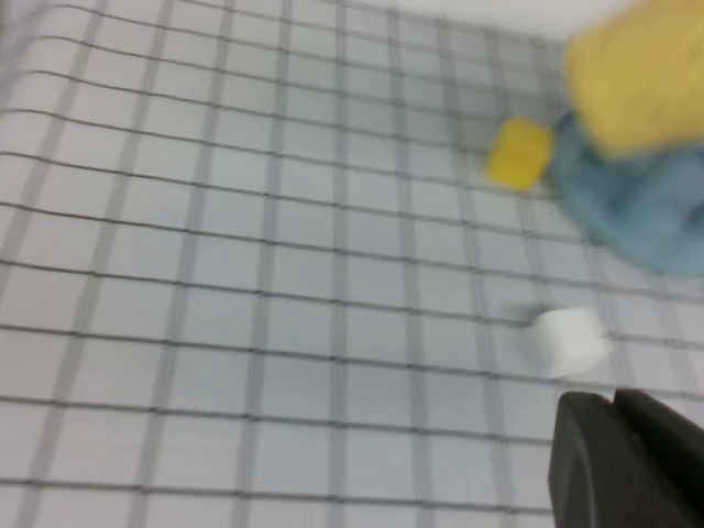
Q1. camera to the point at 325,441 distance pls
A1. approximately 15.1 in

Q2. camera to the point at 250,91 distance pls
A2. approximately 21.6 in

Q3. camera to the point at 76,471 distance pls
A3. approximately 13.4 in

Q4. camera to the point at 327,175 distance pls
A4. approximately 20.2 in

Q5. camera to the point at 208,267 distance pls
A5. approximately 17.1 in

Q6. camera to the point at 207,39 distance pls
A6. approximately 22.6 in

